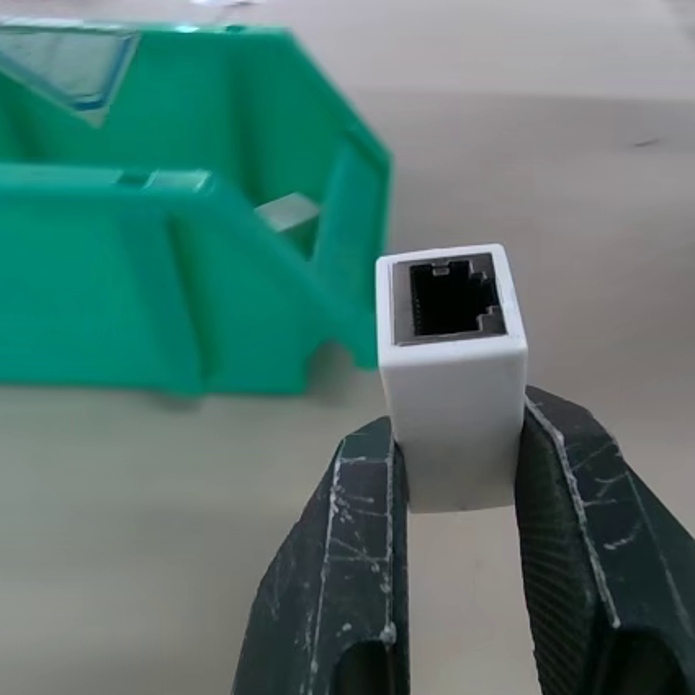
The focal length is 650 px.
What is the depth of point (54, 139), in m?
0.24
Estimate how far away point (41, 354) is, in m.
0.18
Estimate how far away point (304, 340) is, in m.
0.17
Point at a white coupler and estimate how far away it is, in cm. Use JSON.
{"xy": [450, 368], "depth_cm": 7.5}
